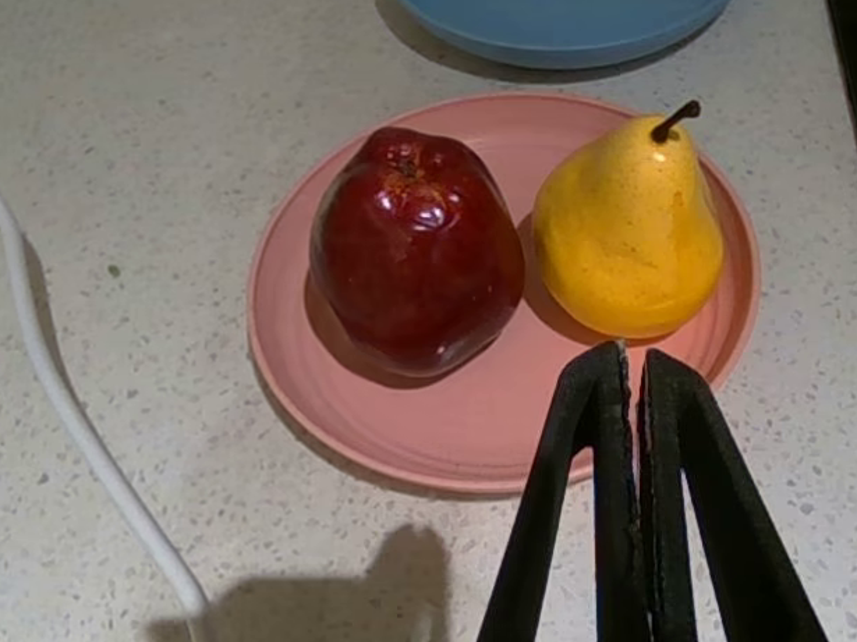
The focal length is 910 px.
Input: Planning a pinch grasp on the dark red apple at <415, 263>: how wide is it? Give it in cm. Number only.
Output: 6.6
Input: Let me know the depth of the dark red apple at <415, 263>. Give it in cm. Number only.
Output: 28.3
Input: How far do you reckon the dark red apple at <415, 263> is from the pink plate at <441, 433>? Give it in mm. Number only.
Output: 70
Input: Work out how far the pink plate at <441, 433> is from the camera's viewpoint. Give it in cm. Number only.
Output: 32.7
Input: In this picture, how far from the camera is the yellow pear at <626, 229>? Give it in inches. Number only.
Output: 11.6
